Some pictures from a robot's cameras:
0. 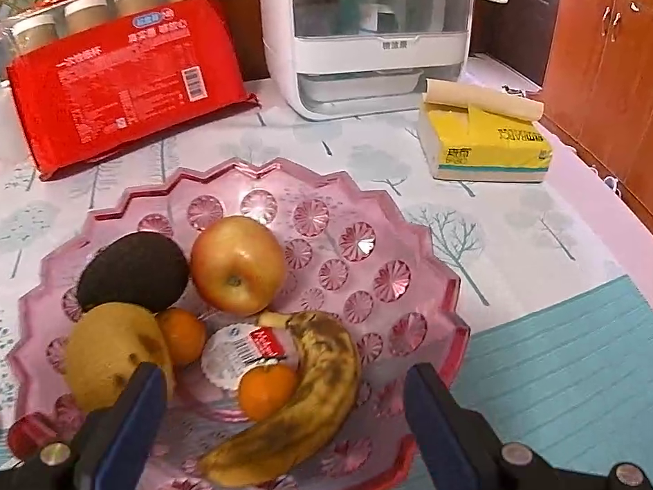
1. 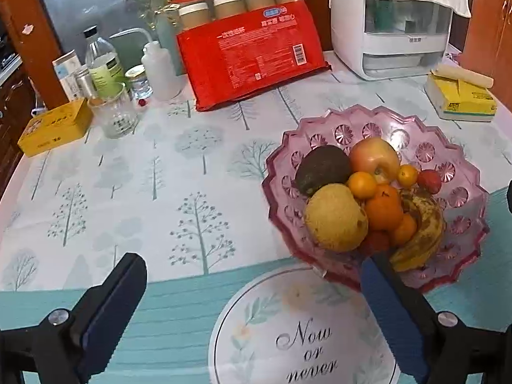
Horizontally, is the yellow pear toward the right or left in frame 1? Right
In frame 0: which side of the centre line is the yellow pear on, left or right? Left
